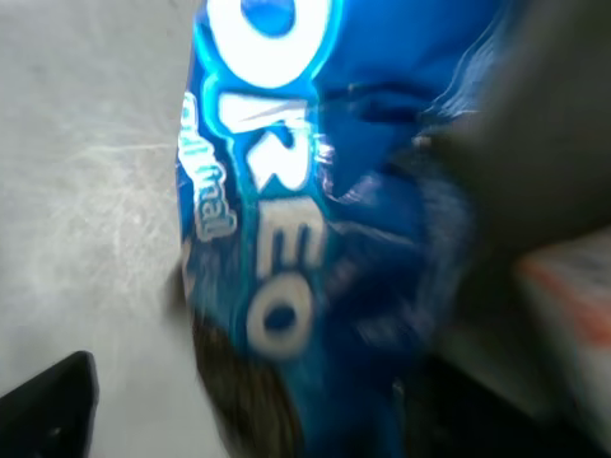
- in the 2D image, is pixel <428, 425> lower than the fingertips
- yes
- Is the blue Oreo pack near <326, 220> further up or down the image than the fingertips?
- up
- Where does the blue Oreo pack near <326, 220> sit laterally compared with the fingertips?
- 1.4 cm right
